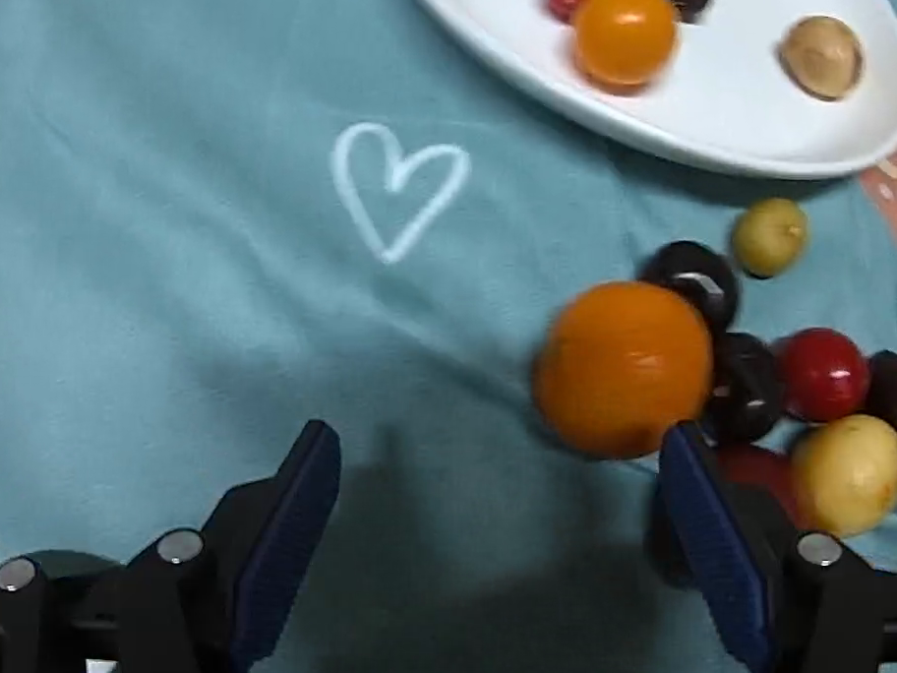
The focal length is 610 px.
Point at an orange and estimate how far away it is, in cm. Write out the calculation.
Position in the image: (626, 355)
Edges: (589, 454), (660, 288)
Size in pixels = sqrt((660 - 589)**2 + (454 - 288)**2) = 181 px
True size ~ 4.4 cm
Distance from the camera = focal length * true size / size in pixels = 610 * 4.4 / 181 = 14.8 cm
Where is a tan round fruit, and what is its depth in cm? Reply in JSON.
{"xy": [850, 466], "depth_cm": 14.0}
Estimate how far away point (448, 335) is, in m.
0.17
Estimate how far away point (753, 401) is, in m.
0.15
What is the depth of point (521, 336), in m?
0.17
